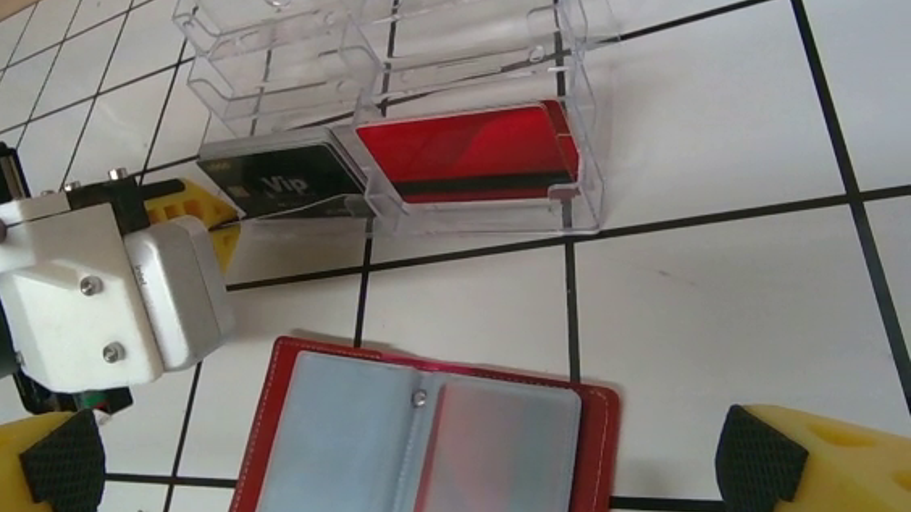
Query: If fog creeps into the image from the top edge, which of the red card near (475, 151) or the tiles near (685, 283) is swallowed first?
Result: The red card
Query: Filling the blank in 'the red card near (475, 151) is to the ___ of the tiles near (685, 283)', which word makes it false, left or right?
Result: Right
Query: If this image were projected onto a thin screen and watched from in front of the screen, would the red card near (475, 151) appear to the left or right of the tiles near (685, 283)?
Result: Left
